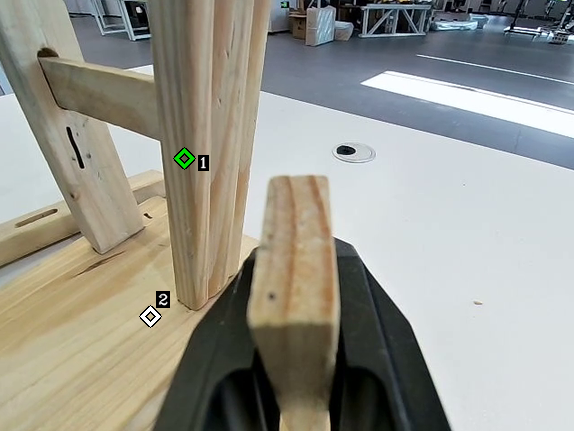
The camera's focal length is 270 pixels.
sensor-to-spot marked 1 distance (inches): 4.0
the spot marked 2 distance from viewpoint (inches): 5.9
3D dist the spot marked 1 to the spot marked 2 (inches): 3.9
